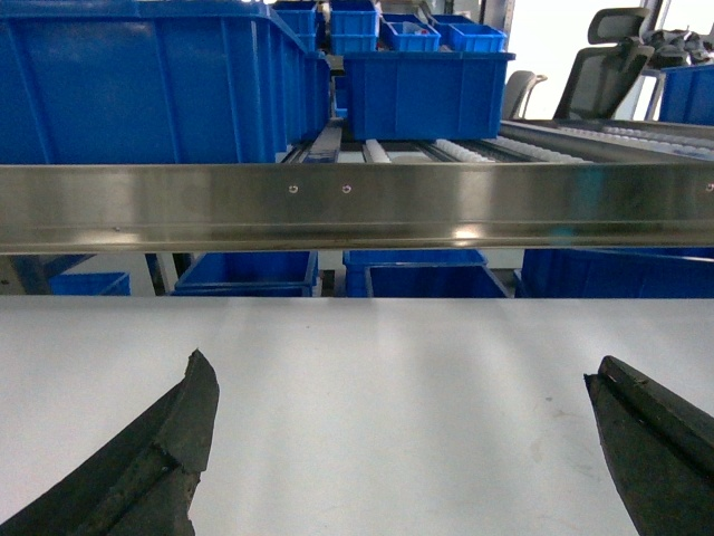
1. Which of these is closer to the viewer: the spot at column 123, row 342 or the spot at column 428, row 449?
the spot at column 428, row 449
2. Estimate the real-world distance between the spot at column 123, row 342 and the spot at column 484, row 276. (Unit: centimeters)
roughly 91.3 cm
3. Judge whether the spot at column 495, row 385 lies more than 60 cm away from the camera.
no
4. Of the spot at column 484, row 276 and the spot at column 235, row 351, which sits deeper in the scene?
the spot at column 484, row 276
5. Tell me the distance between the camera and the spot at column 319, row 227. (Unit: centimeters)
roughly 50.4 cm
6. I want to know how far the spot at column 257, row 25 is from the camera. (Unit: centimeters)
roughly 43.6 cm
